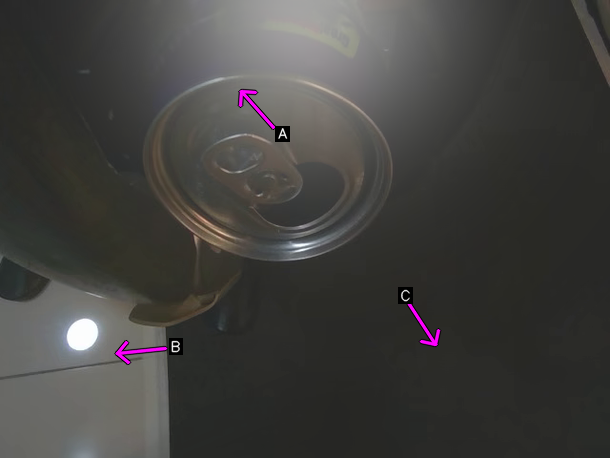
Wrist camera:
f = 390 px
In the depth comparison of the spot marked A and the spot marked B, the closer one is the spot marked A.
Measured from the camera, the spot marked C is 20.6 in away.
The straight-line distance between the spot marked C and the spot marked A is 20.8 in.
